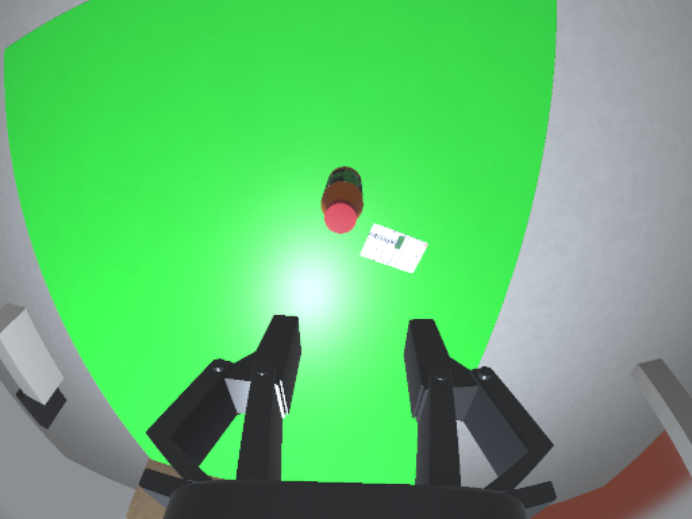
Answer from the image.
- the bottle located at 342,198 or the card located at 393,248 nearer camera: The bottle
- depth at the spot at pixel 634,279: 47.8 inches
- depth to the spot at pixel 77,260: 18.9 inches
- more remote of the spot at pixel 139,342 and the spot at pixel 107,184: The spot at pixel 139,342
- the spot at pixel 177,143 camera depth: 15.2 inches
